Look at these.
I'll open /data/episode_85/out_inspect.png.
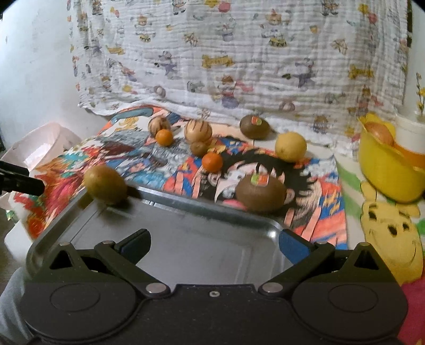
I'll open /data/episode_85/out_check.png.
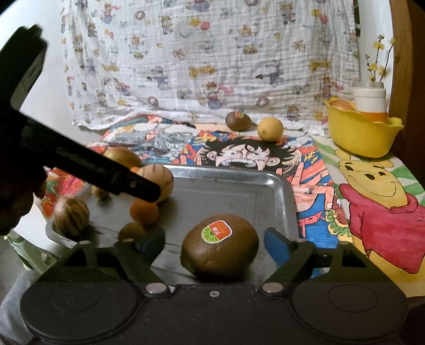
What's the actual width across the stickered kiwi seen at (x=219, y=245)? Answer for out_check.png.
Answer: 2.3 inches.
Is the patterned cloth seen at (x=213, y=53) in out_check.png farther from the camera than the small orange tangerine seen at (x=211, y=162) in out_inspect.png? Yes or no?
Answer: Yes.
